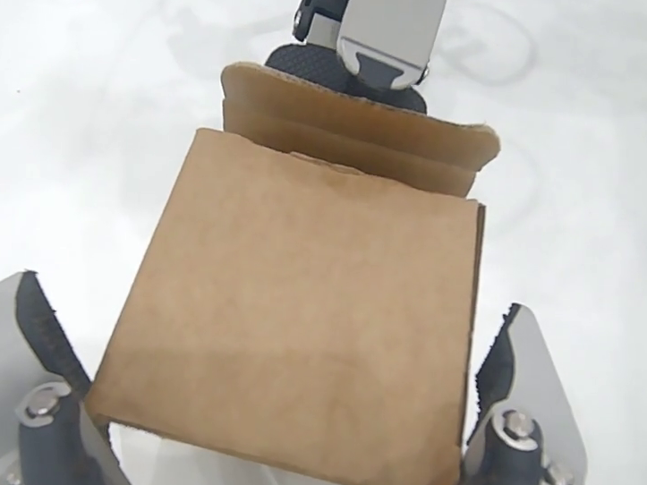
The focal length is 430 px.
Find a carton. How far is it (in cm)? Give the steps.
Pixel: (295, 309)
Edges: (266, 464), (362, 99)
Span in pixels = √((362 - 266)² + (464 - 99)²) = 377 px
Physical span ≈ 9.1 cm
Depth = focal length × physical span / span in pixels = 430 × 9.1 / 377 = 10.4 cm
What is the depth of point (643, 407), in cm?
18.4
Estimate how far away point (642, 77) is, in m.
0.269
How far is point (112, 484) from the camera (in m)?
0.074
